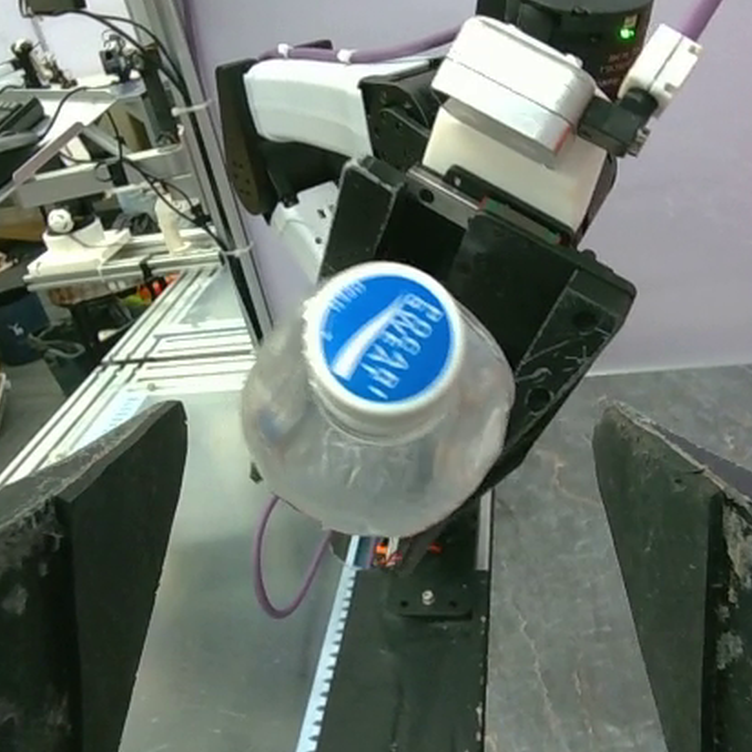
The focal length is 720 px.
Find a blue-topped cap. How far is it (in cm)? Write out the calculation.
Position in the image: (385, 326)
Opposite edges: (383, 263), (383, 432)
Span in pixels = 432 - 263 = 169 px
True span ~ 3.2 cm
Distance from the camera = focal length * true span / span in pixels = 720 * 3.2 / 169 = 13.6 cm
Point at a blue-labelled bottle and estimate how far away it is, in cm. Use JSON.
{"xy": [379, 390], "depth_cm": 12.8}
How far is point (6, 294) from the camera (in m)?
2.955
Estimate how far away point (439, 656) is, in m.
0.537
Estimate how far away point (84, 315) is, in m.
2.009
